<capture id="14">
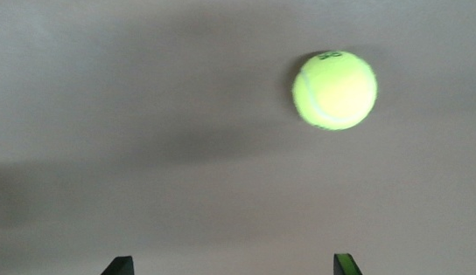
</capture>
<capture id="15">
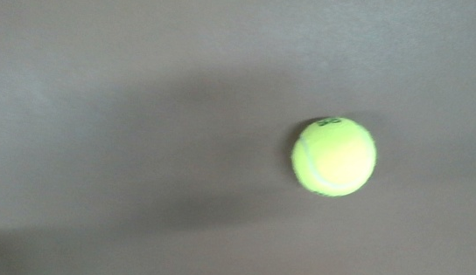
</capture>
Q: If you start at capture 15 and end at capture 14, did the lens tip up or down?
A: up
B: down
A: B: down
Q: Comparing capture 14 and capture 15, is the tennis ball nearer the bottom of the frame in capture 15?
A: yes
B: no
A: A: yes
